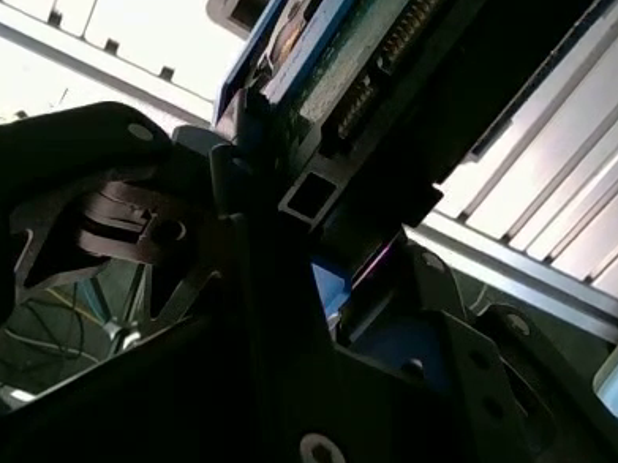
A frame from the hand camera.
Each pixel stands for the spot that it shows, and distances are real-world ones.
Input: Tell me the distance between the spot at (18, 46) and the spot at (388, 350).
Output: 37.5 cm.
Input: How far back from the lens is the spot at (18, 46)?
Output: 39.3 cm.
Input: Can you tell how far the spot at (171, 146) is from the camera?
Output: 11.5 cm.
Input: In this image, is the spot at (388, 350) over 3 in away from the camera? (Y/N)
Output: Y.
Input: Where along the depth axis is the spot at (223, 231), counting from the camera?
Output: 9.9 cm.
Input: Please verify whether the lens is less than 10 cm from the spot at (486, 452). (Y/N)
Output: Y.
